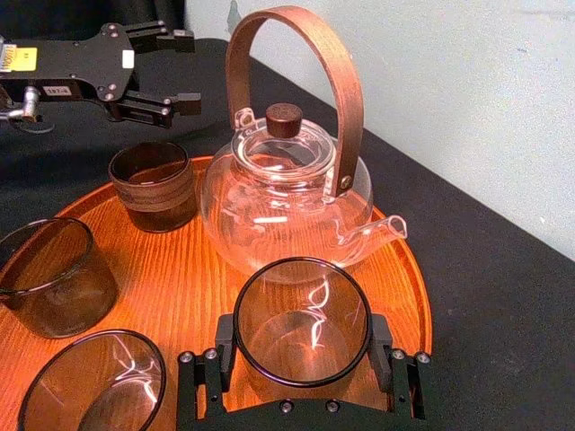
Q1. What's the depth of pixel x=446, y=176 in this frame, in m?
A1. 0.400

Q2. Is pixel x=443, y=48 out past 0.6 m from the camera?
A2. No

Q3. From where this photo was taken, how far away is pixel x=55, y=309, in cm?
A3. 23.1

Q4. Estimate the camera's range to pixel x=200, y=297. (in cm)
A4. 27.9

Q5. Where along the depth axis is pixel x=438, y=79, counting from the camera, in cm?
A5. 36.0

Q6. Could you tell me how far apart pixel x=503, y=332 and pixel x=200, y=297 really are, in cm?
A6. 23.1

